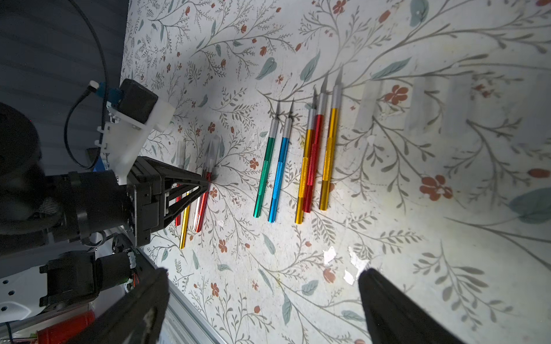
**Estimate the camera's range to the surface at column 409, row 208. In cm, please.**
I'd estimate 16.1cm.

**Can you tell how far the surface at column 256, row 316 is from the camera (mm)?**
Roughly 242mm.

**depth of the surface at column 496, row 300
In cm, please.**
About 13.4cm from the camera.

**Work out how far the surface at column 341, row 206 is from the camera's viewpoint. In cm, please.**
The surface at column 341, row 206 sits about 19.0cm away.

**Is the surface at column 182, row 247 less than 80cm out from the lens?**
yes

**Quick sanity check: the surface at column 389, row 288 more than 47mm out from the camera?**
yes

